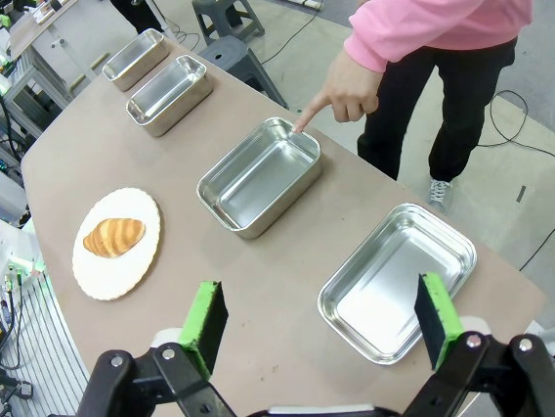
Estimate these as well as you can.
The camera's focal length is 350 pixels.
What's the distance to the bread at 113,236 from the camera position? approx. 56.3 cm
Need depth of the container at 250,187 from the camera. approx. 57.8 cm
Can u tell how long the container at 250,187 is approx. 19.0 cm
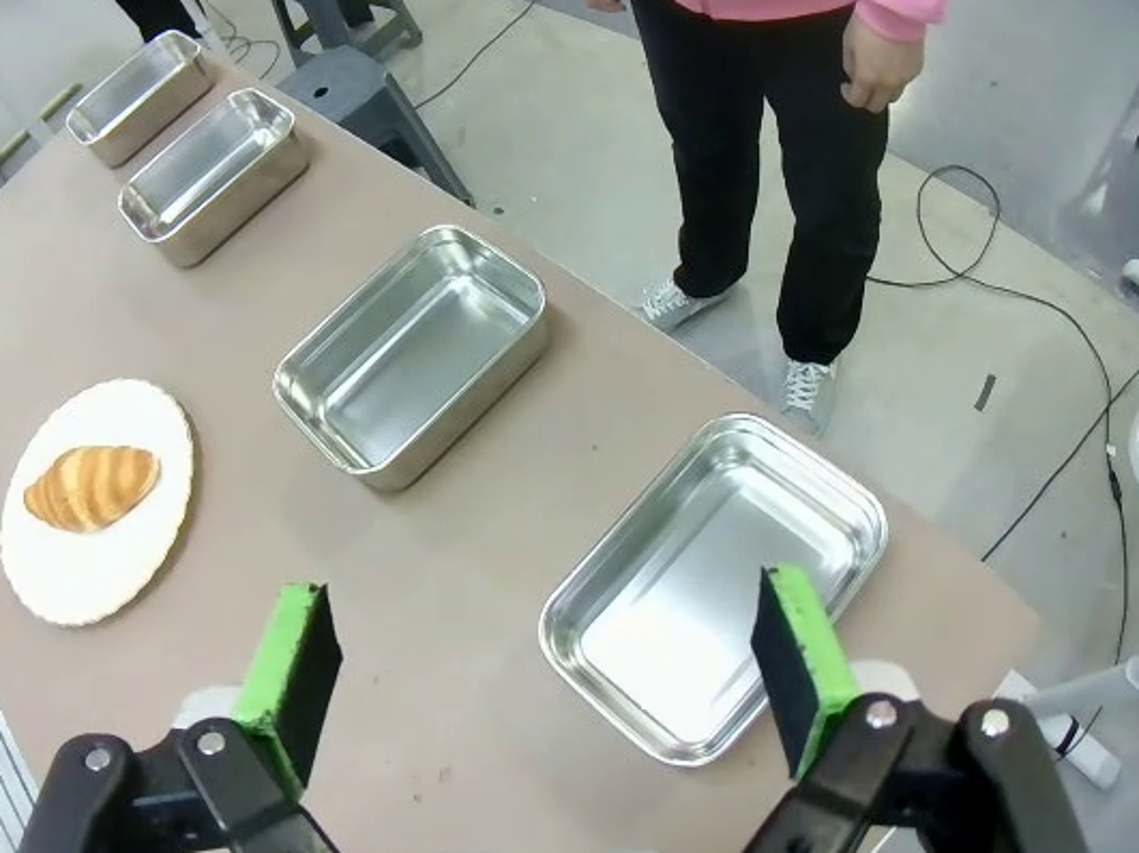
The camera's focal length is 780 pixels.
What's the distance to the bread at 91,485 from the camera position? approx. 56.6 cm
Need depth of the container at 391,378 from the camera. approx. 57.8 cm
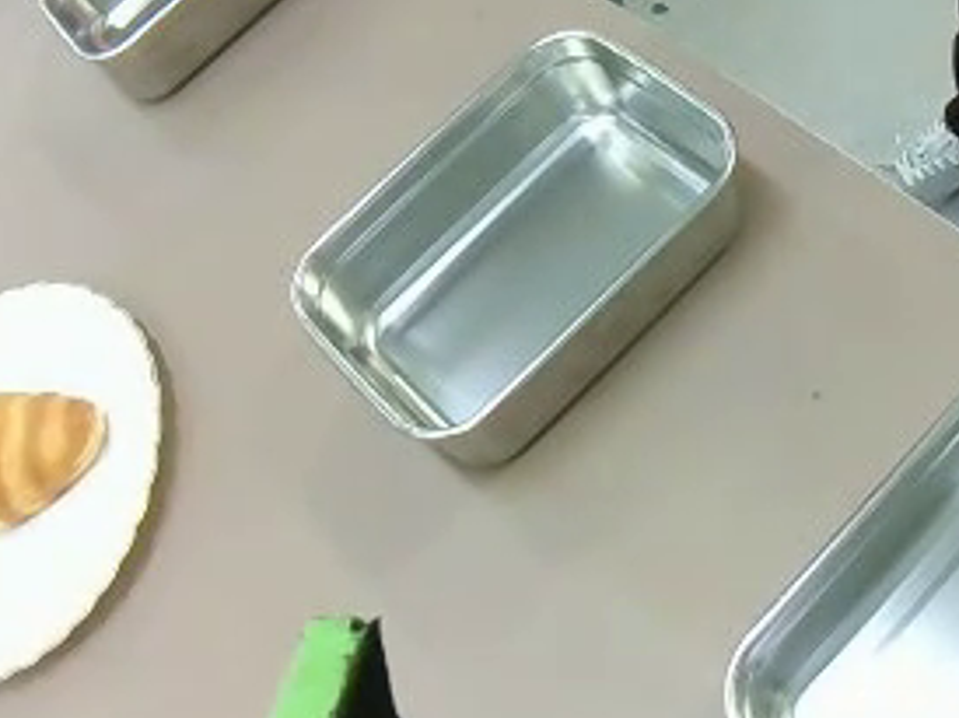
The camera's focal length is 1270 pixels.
What's the distance to the container at 484,281 from the camera position? approx. 57.8 cm
